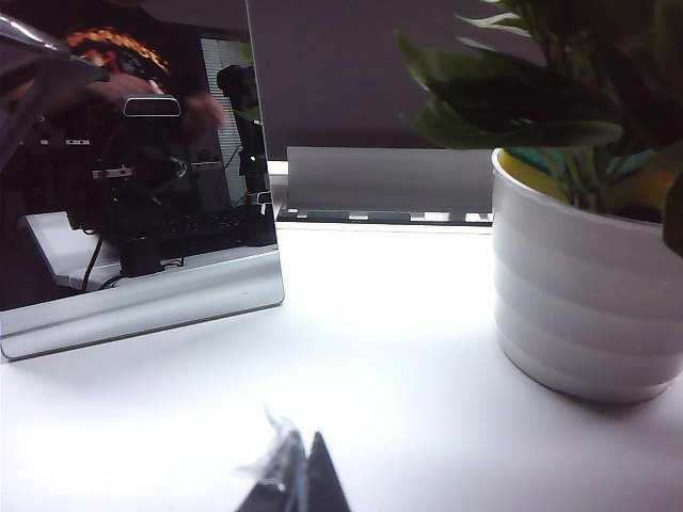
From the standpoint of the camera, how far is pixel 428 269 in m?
0.449

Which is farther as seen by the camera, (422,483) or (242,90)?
(242,90)

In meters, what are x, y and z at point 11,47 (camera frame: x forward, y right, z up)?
(0.263, -0.185, 0.115)

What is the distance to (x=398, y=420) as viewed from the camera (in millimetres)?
294

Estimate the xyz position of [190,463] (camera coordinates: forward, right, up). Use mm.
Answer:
(269, -88, -114)

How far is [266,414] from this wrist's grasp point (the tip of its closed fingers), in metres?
0.217

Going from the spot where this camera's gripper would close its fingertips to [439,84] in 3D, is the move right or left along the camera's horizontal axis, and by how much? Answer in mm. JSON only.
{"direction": "right", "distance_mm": 42}

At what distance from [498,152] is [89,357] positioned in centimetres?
31.2

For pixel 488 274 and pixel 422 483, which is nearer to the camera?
pixel 422 483

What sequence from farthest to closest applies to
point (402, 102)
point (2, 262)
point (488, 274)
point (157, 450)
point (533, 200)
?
point (402, 102)
point (488, 274)
point (2, 262)
point (157, 450)
point (533, 200)

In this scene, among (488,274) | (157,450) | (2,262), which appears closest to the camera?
(157,450)

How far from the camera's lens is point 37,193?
30.5 centimetres

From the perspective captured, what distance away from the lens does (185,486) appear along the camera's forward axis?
0.841 ft

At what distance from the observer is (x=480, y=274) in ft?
1.447

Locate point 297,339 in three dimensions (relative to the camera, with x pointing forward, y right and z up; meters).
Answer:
(0.361, -0.040, -0.062)

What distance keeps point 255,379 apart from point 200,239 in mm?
110

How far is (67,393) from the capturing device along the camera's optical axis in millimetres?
315

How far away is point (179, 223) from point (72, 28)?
0.434 ft

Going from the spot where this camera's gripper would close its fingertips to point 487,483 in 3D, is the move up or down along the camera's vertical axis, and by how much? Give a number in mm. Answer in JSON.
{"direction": "down", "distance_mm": 82}

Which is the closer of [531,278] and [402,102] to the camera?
[531,278]

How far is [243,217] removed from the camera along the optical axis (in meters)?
0.363

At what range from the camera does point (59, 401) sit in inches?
12.12

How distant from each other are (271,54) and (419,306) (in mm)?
343

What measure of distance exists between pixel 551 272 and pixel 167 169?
0.252 meters

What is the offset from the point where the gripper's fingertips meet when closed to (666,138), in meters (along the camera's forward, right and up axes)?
(0.080, 0.123, 0.081)

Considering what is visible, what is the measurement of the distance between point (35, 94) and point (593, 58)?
0.294 metres

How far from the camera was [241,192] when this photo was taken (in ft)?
1.169
